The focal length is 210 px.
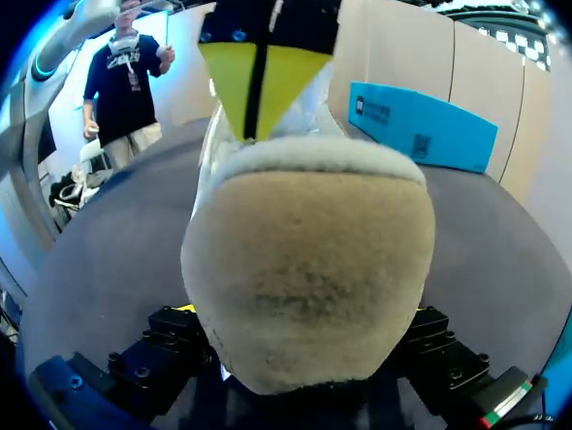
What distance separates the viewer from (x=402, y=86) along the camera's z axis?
1.311 m

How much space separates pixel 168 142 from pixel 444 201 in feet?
2.211

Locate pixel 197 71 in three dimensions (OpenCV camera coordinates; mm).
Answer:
(-870, -1375, 1461)

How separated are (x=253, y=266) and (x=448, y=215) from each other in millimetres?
268

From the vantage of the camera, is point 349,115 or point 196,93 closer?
point 349,115

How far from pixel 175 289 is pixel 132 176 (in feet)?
1.101

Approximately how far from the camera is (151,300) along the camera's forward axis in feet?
0.422

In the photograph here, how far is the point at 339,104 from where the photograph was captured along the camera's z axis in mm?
1494

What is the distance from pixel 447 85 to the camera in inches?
44.40

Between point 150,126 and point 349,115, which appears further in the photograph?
point 150,126

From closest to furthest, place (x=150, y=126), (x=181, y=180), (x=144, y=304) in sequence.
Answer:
(x=144, y=304), (x=181, y=180), (x=150, y=126)

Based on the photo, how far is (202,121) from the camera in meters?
0.708

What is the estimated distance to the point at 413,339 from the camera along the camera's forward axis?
2.19 inches

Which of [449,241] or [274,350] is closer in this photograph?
[274,350]

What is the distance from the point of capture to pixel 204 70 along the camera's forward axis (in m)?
1.464

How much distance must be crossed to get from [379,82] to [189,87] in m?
1.764

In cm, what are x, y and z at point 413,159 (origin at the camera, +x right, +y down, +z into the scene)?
(24.3, -11.0, 32.8)

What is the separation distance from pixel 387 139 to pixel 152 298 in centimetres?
46.6

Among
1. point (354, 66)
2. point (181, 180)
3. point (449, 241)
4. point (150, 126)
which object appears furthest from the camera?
point (354, 66)

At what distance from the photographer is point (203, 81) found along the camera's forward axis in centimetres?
153.4

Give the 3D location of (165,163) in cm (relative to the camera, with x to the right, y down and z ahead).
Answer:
(-25.0, -10.8, 36.0)

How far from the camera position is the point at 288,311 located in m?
0.047

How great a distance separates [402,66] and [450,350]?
1994 mm
